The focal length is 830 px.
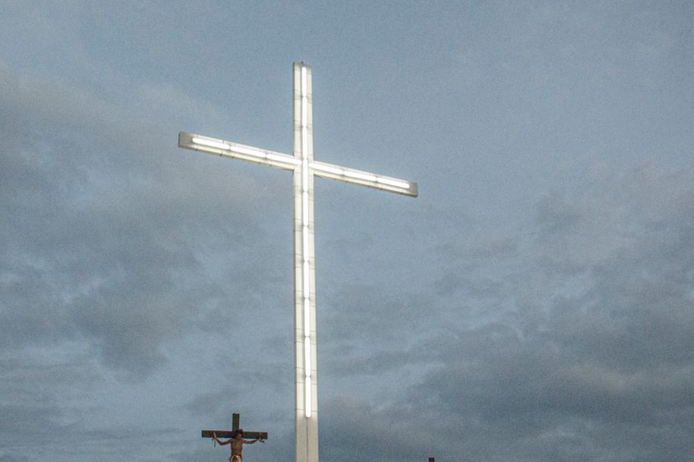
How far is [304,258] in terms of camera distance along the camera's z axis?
2344cm

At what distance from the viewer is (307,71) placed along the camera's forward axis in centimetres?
2529

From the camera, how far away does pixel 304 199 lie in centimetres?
2409

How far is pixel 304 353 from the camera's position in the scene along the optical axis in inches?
884

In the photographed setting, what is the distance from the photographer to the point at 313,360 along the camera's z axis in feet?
74.0

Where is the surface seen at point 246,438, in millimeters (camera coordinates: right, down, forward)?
(-2829, 5781, 23088)

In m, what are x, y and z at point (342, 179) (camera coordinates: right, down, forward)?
(-0.18, -1.55, 25.02)

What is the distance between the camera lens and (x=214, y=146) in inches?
905

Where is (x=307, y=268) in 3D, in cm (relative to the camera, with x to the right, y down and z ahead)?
(-113, 104, 2333)

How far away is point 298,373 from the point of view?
22313 millimetres

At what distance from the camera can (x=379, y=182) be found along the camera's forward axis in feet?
84.4

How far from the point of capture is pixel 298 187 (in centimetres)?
2418
